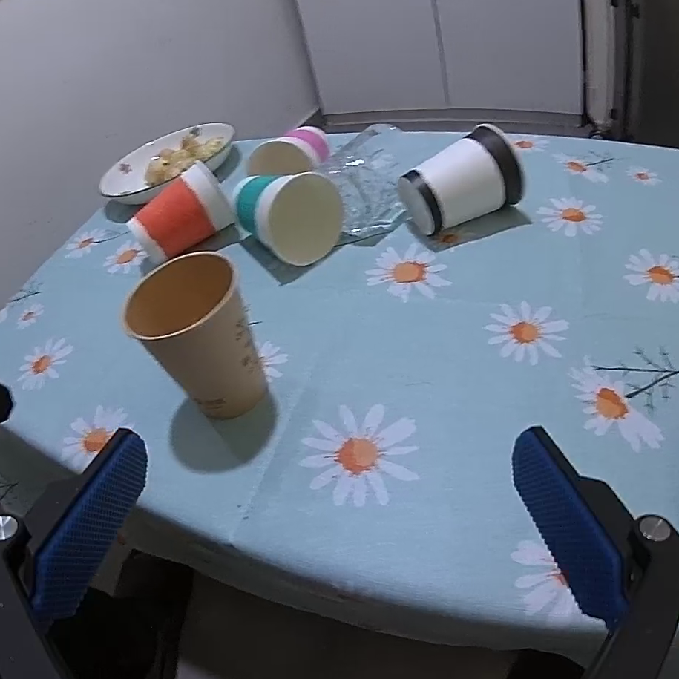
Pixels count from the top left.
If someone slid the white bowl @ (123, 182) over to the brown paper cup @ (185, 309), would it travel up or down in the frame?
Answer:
down
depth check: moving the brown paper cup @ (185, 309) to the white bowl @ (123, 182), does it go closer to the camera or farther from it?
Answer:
farther
